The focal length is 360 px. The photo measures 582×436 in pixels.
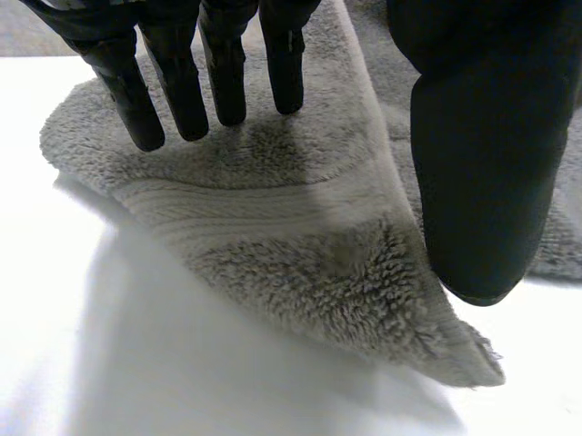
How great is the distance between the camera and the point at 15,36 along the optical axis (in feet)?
1.977
